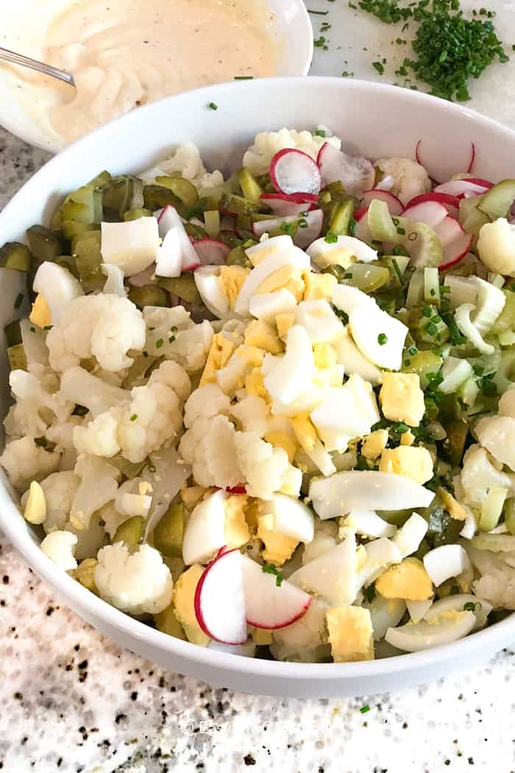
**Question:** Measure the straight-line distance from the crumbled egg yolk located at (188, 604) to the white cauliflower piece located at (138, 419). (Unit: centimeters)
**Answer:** That's roughly 6 cm.

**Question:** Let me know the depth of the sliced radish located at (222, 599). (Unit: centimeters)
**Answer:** Estimated at 39 cm.

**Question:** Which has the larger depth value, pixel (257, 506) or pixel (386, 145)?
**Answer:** Pixel (386, 145).

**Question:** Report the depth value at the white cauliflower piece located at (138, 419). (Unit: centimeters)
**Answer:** Close to 41 cm.

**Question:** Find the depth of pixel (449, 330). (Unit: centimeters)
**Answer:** Estimated at 43 cm.

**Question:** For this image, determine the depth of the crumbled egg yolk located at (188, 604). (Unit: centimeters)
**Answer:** Its depth is about 39 cm.

